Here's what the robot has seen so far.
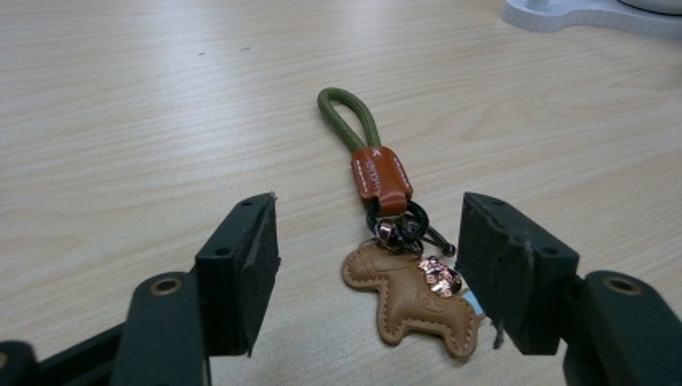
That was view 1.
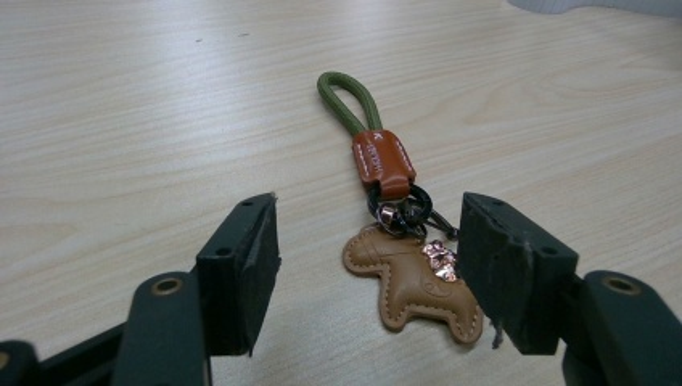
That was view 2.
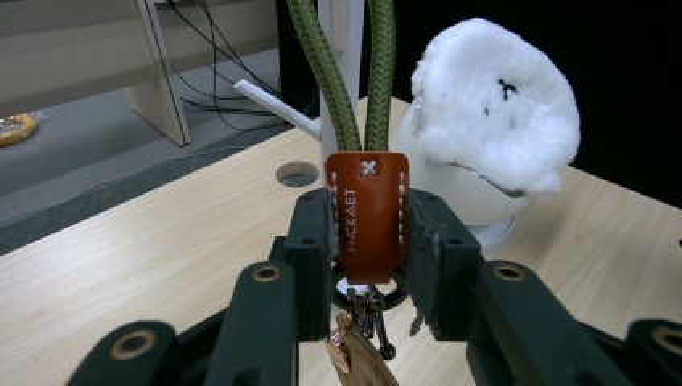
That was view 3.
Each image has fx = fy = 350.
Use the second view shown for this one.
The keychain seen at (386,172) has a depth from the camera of 0.154 m.
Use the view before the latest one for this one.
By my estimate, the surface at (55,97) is 0.198 m from the camera.
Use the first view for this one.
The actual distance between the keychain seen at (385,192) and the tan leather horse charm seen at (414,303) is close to 0.051 m.
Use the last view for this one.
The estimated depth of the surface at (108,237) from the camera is 0.311 m.
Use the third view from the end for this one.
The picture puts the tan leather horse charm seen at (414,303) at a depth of 0.128 m.
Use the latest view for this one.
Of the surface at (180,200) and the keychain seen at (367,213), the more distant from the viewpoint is the surface at (180,200).
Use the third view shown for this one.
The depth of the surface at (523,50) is 0.273 m.
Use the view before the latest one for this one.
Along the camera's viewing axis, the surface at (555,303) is 0.067 m out.
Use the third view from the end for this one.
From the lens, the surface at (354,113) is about 0.219 m away.
